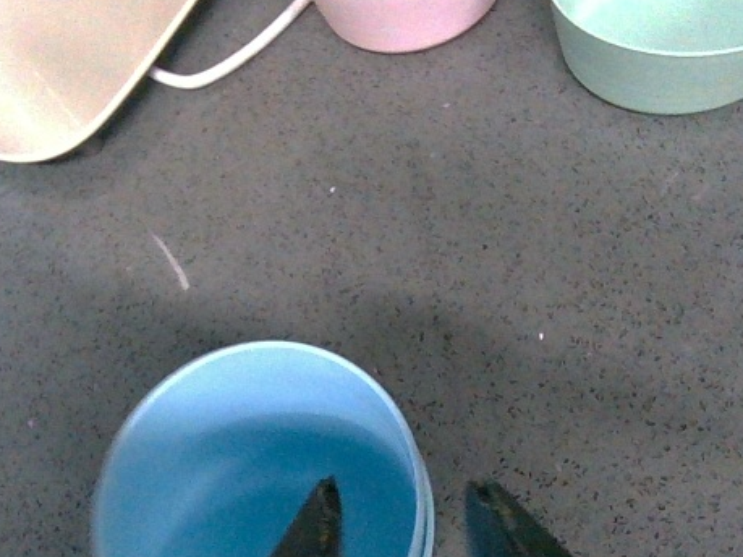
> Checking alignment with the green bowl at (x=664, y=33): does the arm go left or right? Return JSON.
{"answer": "right"}
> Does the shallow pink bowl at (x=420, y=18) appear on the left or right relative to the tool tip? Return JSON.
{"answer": "right"}
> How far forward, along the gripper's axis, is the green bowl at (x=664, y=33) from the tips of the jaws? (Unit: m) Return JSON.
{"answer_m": 0.249}
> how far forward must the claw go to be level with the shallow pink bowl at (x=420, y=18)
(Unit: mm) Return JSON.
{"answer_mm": 263}
